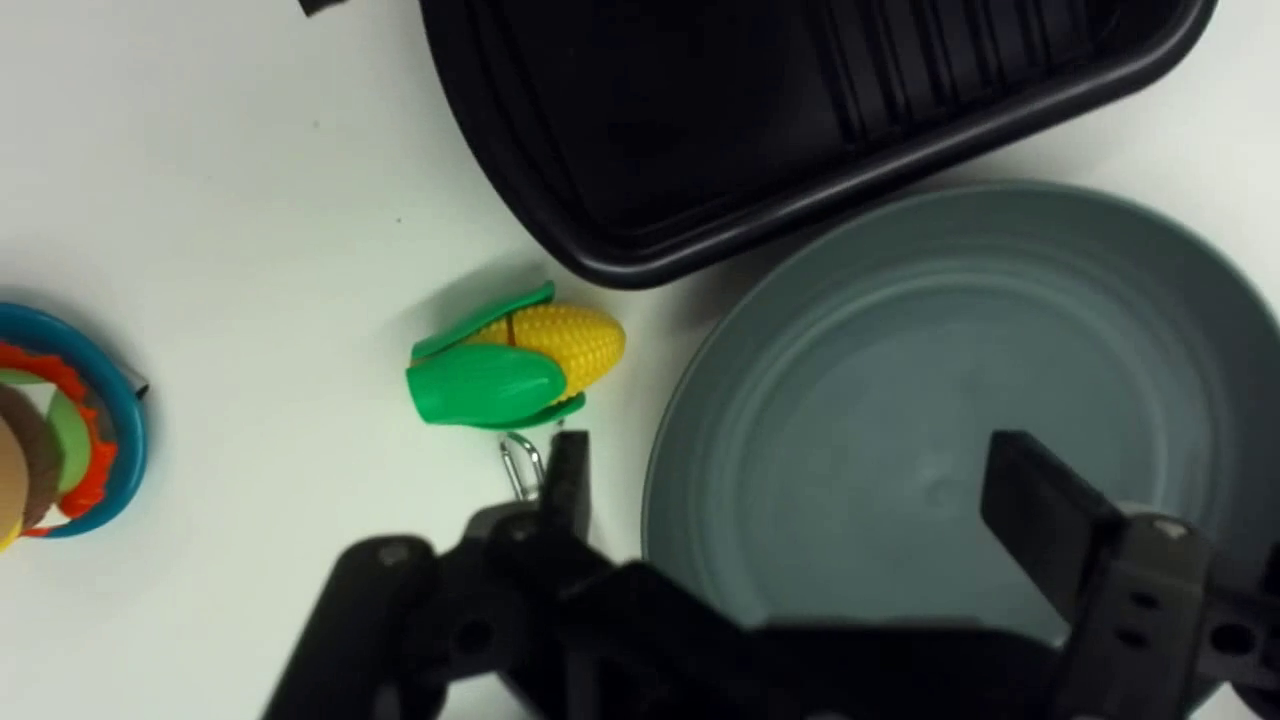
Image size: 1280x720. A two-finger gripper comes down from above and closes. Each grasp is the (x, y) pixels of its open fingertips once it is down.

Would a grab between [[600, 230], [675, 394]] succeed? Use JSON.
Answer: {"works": false, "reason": "slips"}

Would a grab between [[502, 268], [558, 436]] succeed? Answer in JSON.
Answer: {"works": true}

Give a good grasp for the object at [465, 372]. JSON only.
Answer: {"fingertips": [[490, 273], [563, 436]]}

